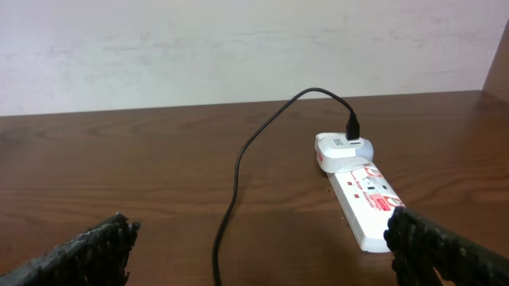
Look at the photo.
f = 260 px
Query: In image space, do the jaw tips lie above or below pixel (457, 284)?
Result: In the picture, the jaw tips are above pixel (457, 284).
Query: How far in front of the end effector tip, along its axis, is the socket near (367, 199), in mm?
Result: Roughly 167 millimeters.
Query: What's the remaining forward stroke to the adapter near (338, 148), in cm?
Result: The adapter near (338, 148): 22.7 centimeters.
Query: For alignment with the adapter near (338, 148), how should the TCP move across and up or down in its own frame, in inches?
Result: It's 4.3 inches right and 2.9 inches down in the gripper's frame.
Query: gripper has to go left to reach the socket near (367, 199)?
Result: No
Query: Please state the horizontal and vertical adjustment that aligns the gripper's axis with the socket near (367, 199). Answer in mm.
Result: In gripper coordinates, pointing the fingers straight at the socket near (367, 199) calls for a shift of 130 millimeters right and 110 millimeters down.
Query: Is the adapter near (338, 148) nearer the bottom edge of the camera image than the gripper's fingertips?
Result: No.
